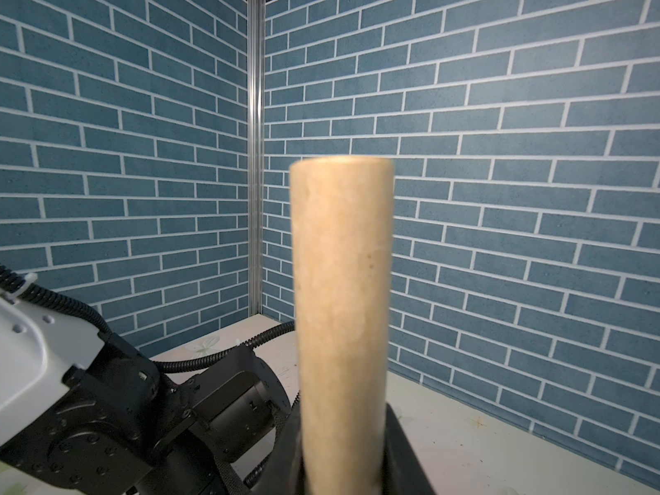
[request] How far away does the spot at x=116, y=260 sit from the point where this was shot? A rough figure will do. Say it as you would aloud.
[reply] sixty-one centimetres
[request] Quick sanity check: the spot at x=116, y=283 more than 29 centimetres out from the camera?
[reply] yes
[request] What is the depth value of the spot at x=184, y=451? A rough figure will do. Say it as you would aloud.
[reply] twenty centimetres
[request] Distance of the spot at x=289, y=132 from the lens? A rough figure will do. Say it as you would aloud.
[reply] seventy-nine centimetres
